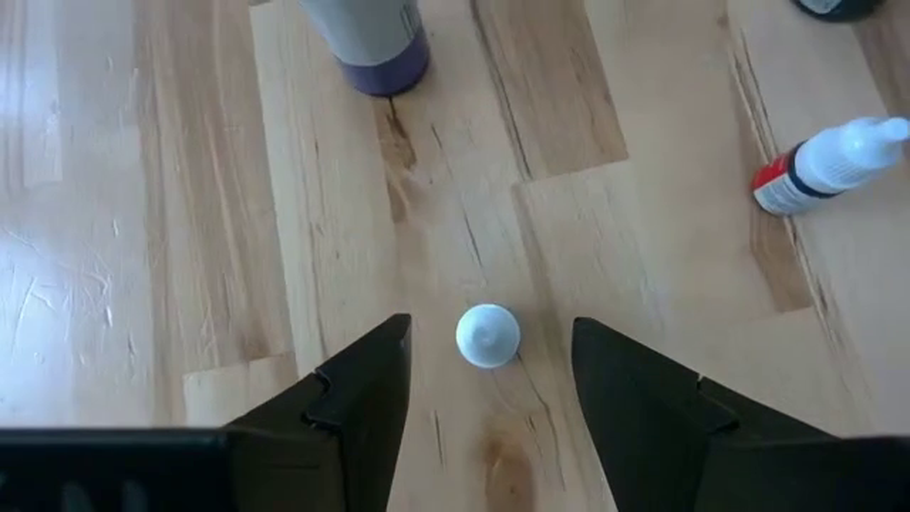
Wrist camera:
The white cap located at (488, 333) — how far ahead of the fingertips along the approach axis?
The remaining forward travel before the fingers are even with the white cap located at (488, 333) is 1 centimetre.

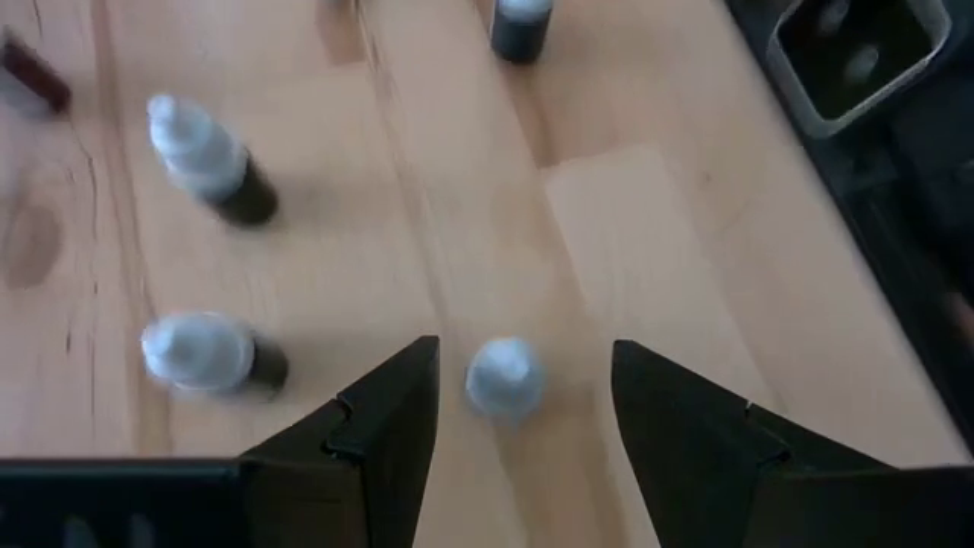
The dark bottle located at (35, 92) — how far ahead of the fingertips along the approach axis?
The remaining forward travel before the fingers are even with the dark bottle located at (35, 92) is 6 centimetres.

